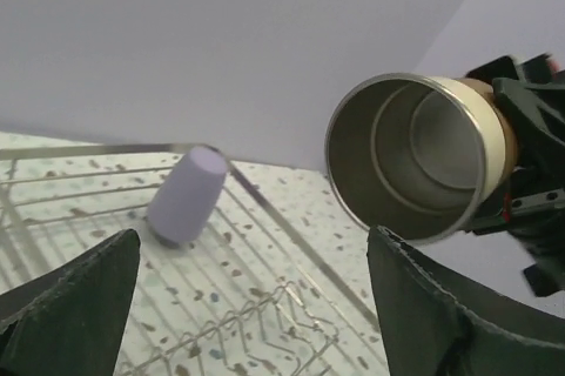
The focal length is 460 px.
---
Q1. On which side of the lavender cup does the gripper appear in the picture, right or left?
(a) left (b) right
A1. b

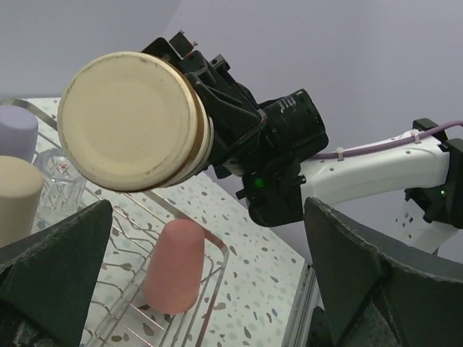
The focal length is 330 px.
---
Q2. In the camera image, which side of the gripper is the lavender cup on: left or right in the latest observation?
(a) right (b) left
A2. b

